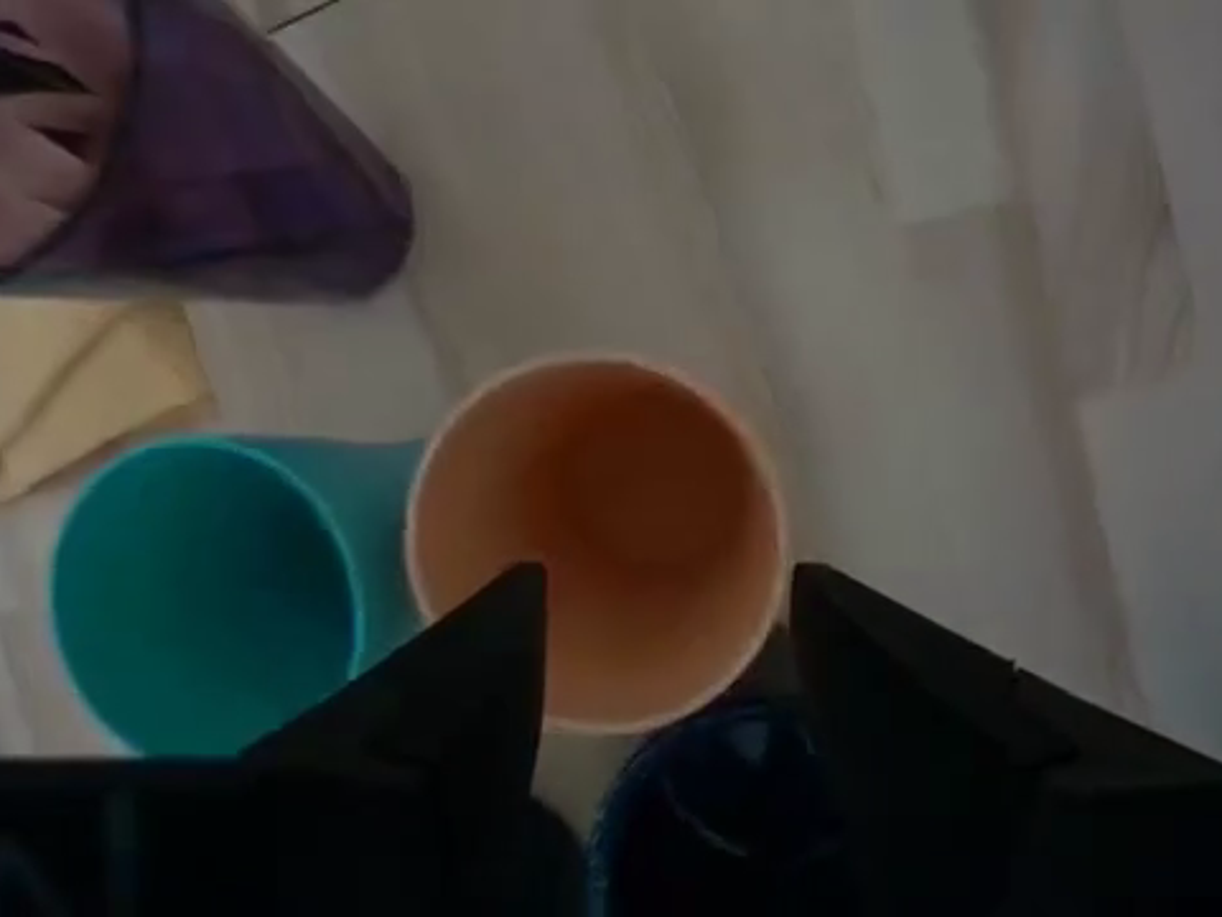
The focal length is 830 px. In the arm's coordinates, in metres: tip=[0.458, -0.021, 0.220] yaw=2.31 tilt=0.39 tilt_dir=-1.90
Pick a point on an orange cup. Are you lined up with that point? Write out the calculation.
Orange cup: pixel (663, 467)
Spot straight below the gripper: (744, 509)
Gap right in the image ≈ -0.026 m
Gap up in the image ≈ 0.018 m
Image right, in the arm's axes = (cos(yaw), sin(yaw)) = (cos(2.31), sin(2.31)) = (-0.674, 0.739)
Image up, in the arm's axes = (-sin(yaw), cos(yaw)) = (-0.739, -0.674)
Move = gap right * image right + gap up * image up = -0.026 * (-0.674, 0.739) + 0.018 * (-0.739, -0.674) = (0.004, -0.031) m
New position = tip + move = (0.458, -0.021) + (0.004, -0.031) = (0.462, -0.052) m
Length of the move = sqrt(0.004^2 + (-0.031)^2) = 0.031 m
Lined up (within 0.02 m)? 0.031 >= 0.02, so no
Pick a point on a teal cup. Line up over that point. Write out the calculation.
Teal cup: pixel (227, 587)
Spot straight below the gripper: (744, 509)
Gap right in the image ≈ -0.137 m
Gap up in the image ≈ -0.014 m
Image right, in the arm's axes = (cos(yaw), sin(yaw)) = (cos(2.31), sin(2.31)) = (-0.674, 0.739)
Image up, in the arm's axes = (-sin(yaw), cos(yaw)) = (-0.739, -0.674)
Move = gap right * image right + gap up * image up = -0.137 * (-0.674, 0.739) + (-0.014) * (-0.739, -0.674) = (0.103, -0.092) m
New position = tip + move = (0.458, -0.021) + (0.103, -0.092) = (0.561, -0.113) m
Length of the move = sqrt(0.103^2 + (-0.092)^2) = 0.138 m
Lined up before the move (within 0.02 m)? 0.138 >= 0.02, so no
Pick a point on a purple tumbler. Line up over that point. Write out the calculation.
Purple tumbler: pixel (52, 164)
Spot straight below the gripper: (744, 509)
Gap right in the image ≈ -0.166 m
Gap up in the image ≈ 0.095 m
Image right, in the arm's axes = (cos(yaw), sin(yaw)) = (cos(2.31), sin(2.31)) = (-0.674, 0.739)
Image up, in the arm's axes = (-sin(yaw), cos(yaw)) = (-0.739, -0.674)
Move = gap right * image right + gap up * image up = -0.166 * (-0.674, 0.739) + 0.095 * (-0.739, -0.674) = (0.042, -0.187) m
New position = tip + move = (0.458, -0.021) + (0.042, -0.187) = (0.500, -0.208) m
Length of the move = sqrt(0.042^2 + (-0.187)^2) = 0.192 m
Lined up before the move (within 0.02 m)? 0.192 >= 0.02, so no
